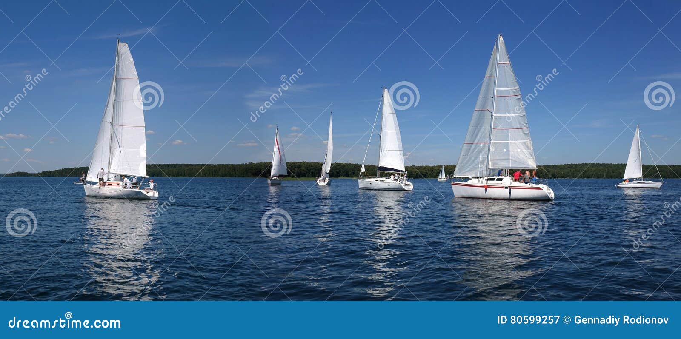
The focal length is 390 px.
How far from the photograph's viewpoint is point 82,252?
50.7ft

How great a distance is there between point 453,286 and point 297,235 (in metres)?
9.92

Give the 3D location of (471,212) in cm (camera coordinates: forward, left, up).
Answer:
(2973, -993, -325)

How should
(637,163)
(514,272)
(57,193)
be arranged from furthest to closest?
(637,163) > (57,193) > (514,272)

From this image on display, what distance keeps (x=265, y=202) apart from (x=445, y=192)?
105 feet

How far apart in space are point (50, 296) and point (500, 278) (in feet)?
40.0

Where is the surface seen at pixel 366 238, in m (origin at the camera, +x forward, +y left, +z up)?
(18.53, -1.23, -3.27)

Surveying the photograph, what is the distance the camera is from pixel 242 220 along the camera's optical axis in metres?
24.8

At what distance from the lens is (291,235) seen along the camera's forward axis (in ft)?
62.8

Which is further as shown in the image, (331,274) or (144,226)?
(144,226)

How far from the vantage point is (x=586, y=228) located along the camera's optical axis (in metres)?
22.2

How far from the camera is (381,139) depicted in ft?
198

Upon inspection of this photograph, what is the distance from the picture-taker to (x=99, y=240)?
58.5 feet

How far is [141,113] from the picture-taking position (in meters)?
39.5

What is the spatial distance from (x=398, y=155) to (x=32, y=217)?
1780 inches

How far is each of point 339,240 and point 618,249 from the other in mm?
11571

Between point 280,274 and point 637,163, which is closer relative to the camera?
point 280,274

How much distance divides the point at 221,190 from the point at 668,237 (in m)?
63.6

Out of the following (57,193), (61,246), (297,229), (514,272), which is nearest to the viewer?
(514,272)

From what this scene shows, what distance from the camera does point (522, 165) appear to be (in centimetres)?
4019

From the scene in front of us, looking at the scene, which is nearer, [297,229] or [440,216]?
[297,229]

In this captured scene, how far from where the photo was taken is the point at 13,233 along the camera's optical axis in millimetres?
20234

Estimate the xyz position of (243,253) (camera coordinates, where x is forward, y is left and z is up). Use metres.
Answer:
(14.51, 3.57, -3.09)
